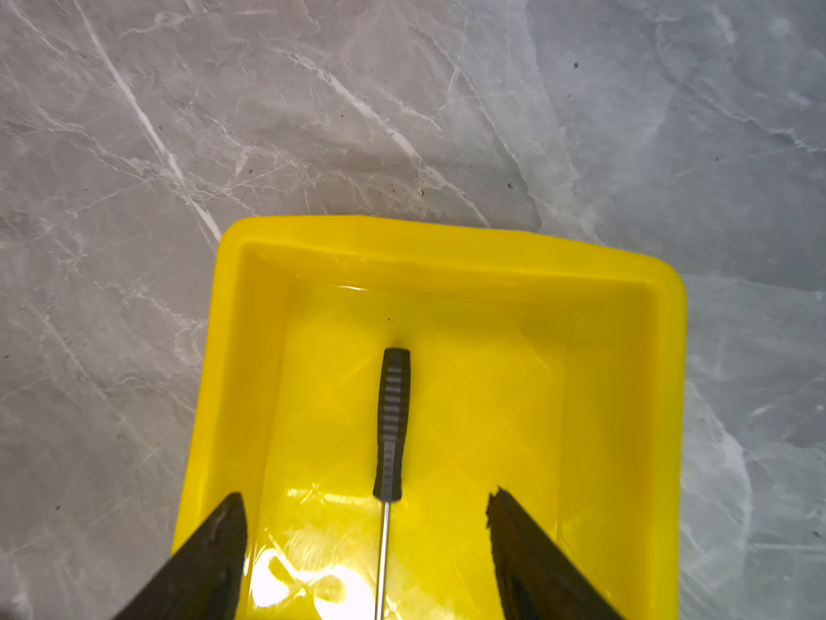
<question>In gripper coordinates, how is the yellow bin at [420, 236] offset from the fingertips in cm?</question>
<answer>right 2.3, up 4.7, forward 8.0</answer>
<question>For alignment with the screwdriver at [394, 423], is a rightward move of the end effector required? (yes/no)</question>
<answer>Yes.</answer>
<question>What distance is the screwdriver at [394, 423] from the camera at in cm?</question>
<answer>19.0</answer>
